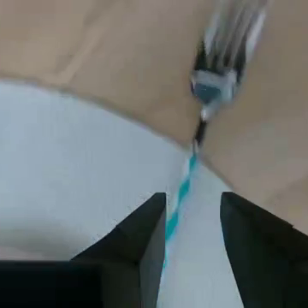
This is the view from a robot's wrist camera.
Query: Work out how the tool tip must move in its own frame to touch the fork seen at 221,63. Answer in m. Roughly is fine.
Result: 0.02 m right, 0.05 m up and 0.04 m forward, gripper frame.
